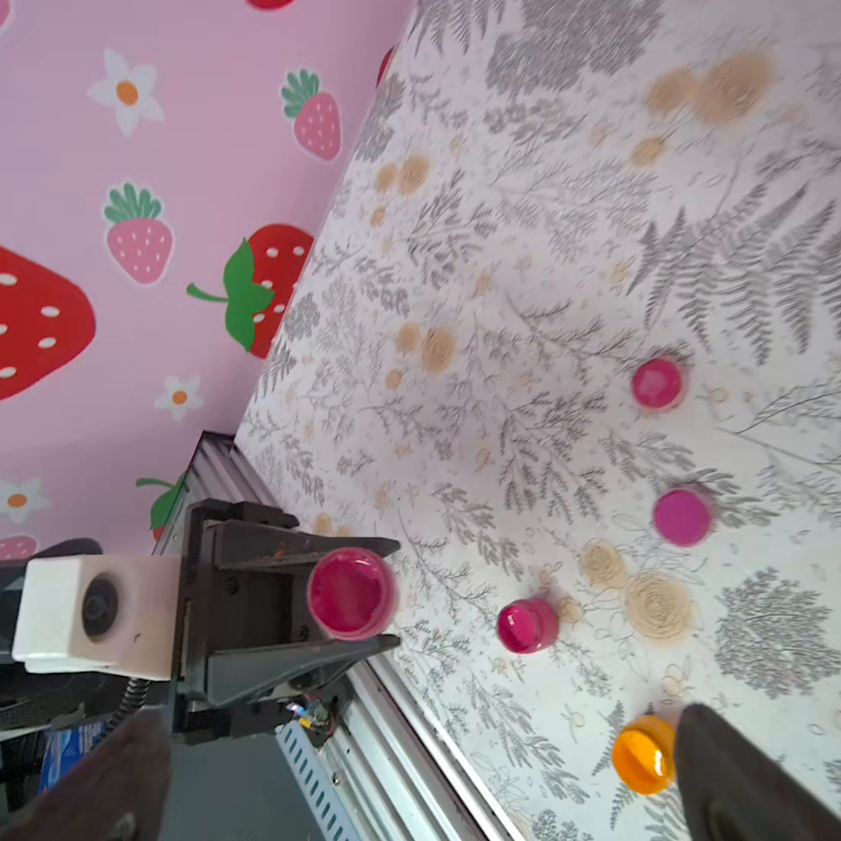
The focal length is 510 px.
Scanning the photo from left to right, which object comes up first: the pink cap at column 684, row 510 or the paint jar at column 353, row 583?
the paint jar
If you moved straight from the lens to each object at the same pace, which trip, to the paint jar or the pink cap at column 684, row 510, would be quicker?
the paint jar
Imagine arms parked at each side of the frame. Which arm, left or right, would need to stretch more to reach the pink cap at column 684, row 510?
left
